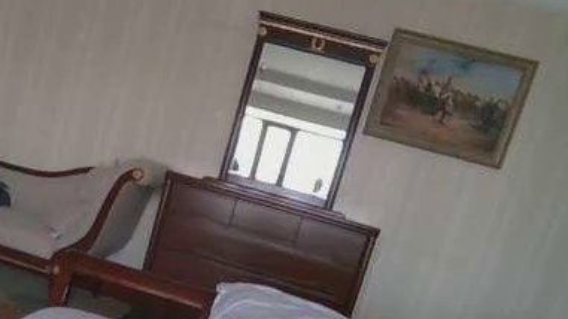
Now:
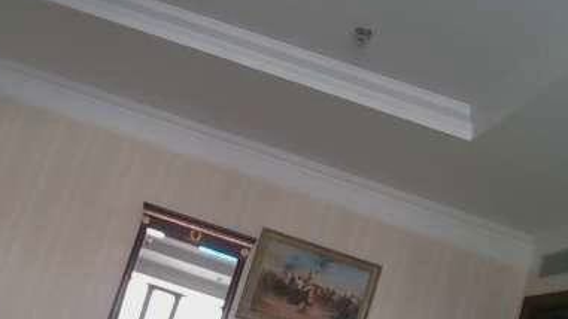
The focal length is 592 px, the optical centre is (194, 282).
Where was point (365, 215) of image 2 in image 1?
[522, 0]
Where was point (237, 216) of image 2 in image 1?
[365, 18]
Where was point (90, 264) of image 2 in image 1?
[206, 86]
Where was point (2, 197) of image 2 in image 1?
[110, 22]
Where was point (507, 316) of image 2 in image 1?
out of view
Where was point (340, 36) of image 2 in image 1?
out of view
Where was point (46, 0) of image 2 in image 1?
out of view
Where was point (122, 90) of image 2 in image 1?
out of view
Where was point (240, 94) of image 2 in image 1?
out of view
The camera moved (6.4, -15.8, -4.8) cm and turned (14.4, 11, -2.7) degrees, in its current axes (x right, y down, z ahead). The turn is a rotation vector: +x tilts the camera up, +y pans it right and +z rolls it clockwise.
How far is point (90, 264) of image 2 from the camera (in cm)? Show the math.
Same point in image 1: (206, 86)
Lens distortion: small
With the camera's turn undone = (206, 86) rotated by (-14.4, -11, 2.7) degrees = (99, 238)
Shift in y = 238 − 264 = -26 px
Pixels from centre = 238 − 282 = -44 px
Depth = (focal length × move down − pixels from centre × move ahead) ÷ shift = (592 × (-15.8) − (-44) × (-4.8)) ÷ (-26) = (-9353.6 − 211.2) ÷ (-26) = -9564.8 ÷ (-26) = 367.9 cm
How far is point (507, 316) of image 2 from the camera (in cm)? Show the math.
Same point in image 1: out of view, so can't triangulate
Depth by eye ≈ 377.9 cm
